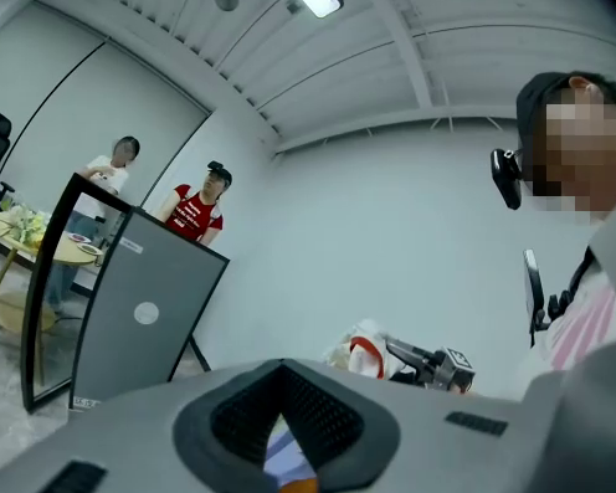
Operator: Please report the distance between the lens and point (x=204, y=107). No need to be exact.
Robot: 5ft
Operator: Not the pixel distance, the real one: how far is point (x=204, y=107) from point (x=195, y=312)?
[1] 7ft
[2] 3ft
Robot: 1
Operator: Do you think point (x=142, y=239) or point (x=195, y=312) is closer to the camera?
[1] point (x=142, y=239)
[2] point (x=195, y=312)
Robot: 1
